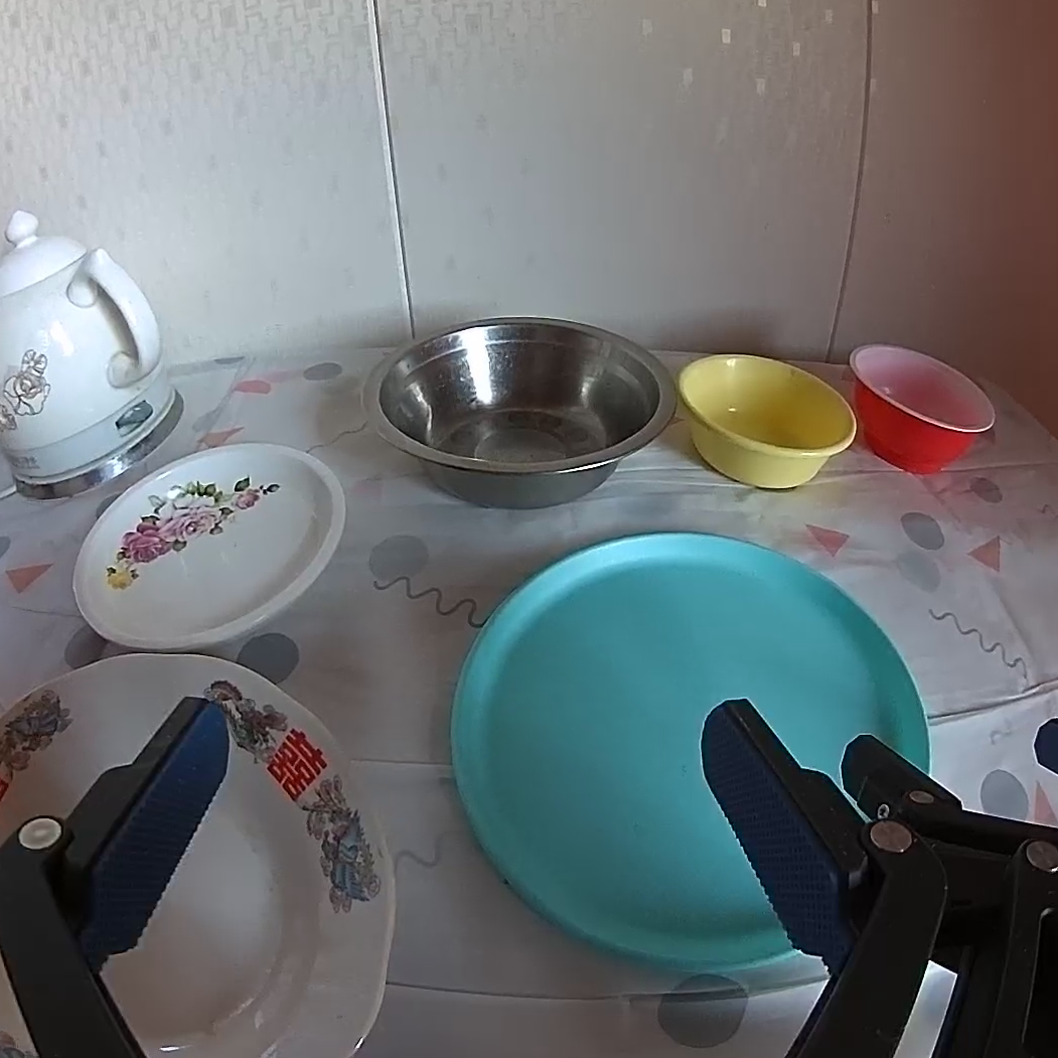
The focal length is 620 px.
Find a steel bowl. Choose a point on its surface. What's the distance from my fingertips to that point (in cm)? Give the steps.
Where the fingertips would meet: at (462, 688), depth ≈ 13.1 cm
Steel bowl: at (515, 412), depth ≈ 41.1 cm
Forward = object depth - fingertip depth = 41.1 - 13.1 = 28.0 cm
Right of the fingertips ≈ 3.5 cm
Down from the fingertips ≈ -11.2 cm
Total distance = √(forward² + right² + down²) = √(28.0² + 3.5² + (-11.2)²) = 30.4 cm
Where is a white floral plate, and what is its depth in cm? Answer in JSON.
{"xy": [253, 985], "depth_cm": 16.1}
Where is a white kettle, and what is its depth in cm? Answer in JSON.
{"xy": [67, 375], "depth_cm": 33.8}
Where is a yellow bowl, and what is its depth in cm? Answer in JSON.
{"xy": [767, 421], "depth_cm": 37.9}
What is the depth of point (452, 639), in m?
0.275
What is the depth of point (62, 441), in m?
0.360
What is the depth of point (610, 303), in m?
0.483
